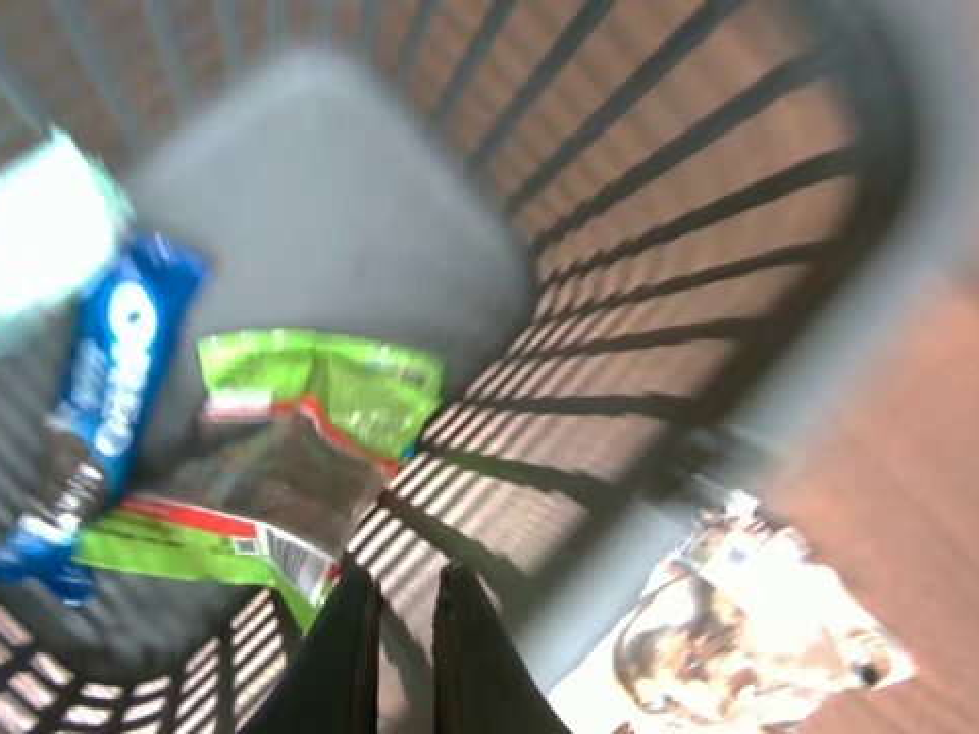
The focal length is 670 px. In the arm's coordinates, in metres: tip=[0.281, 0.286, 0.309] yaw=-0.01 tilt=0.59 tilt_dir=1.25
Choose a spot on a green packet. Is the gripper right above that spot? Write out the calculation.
Green packet: at (306, 388)
Going straight down, the gripper lands at: (304, 486)
Error right in the picture ≈ 0.004 m
Error up in the picture ≈ 0.049 m
Picture right, in the arm's axes = (cos(yaw), sin(yaw)) = (cos(-0.01), sin(-0.01)) = (1.000, -0.010)
Picture up, in the arm's axes = (-sin(yaw), cos(yaw)) = (0.010, 1.000)
Move = error right × picture right + error up × picture up = 0.004 × (1.000, -0.010) + 0.049 × (0.010, 1.000) = (0.004, 0.049) m
Goal = tip + move = (0.281, 0.286) + (0.004, 0.049) = (0.285, 0.335) m
Length of the move = √(0.004² + 0.049²) = 0.049 m
Lined up (within 0.02 m)? 0.049 ≥ 0.02, so no
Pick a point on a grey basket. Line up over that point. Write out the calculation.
Grey basket: at (665, 225)
Going straight down, the gripper lands at: (304, 486)
Error right in the picture ≈ 0.157 m
Error up in the picture ≈ 0.121 m
Picture right, in the arm's axes = (cos(yaw), sin(yaw)) = (cos(-0.01), sin(-0.01)) = (1.000, -0.010)
Picture up, in the arm's axes = (-sin(yaw), cos(yaw)) = (0.010, 1.000)
Move = error right × picture right + error up × picture up = 0.157 × (1.000, -0.010) + 0.121 × (0.010, 1.000) = (0.158, 0.119) m
Goal = tip + move = (0.281, 0.286) + (0.158, 0.119) = (0.439, 0.405) m
Length of the move = √(0.158² + 0.119²) = 0.198 m
Lined up to begin with (within 0.02 m)? 0.198 ≥ 0.02, so no
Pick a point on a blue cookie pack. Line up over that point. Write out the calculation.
Blue cookie pack: at (105, 408)
Going straight down, the gripper lands at: (304, 486)
Error right in the picture ≈ -0.099 m
Error up in the picture ≈ 0.036 m
Picture right, in the arm's axes = (cos(yaw), sin(yaw)) = (cos(-0.01), sin(-0.01)) = (1.000, -0.010)
Picture up, in the arm's axes = (-sin(yaw), cos(yaw)) = (0.010, 1.000)
Move = error right × picture right + error up × picture up = -0.099 × (1.000, -0.010) + 0.036 × (0.010, 1.000) = (-0.099, 0.037) m
Goal = tip + move = (0.281, 0.286) + (-0.099, 0.037) = (0.182, 0.323) m
Length of the move = √((-0.099)² + 0.037²) = 0.106 m
Lined up to begin with (within 0.02 m)? 0.106 ≥ 0.02, so no
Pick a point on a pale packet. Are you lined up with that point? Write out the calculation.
Pale packet: at (13, 243)
Going straight down, the gripper lands at: (304, 486)
Error right in the picture ≈ -0.138 m
Error up in the picture ≈ 0.112 m
Picture right, in the arm's axes = (cos(yaw), sin(yaw)) = (cos(-0.01), sin(-0.01)) = (1.000, -0.010)
Picture up, in the arm's axes = (-sin(yaw), cos(yaw)) = (0.010, 1.000)
Move = error right × picture right + error up × picture up = -0.138 × (1.000, -0.010) + 0.112 × (0.010, 1.000) = (-0.137, 0.113) m
Goal = tip + move = (0.281, 0.286) + (-0.137, 0.113) = (0.144, 0.399) m
Length of the move = √((-0.137)² + 0.113²) = 0.178 m
Lined up (within 0.02 m)? 0.178 ≥ 0.02, so no
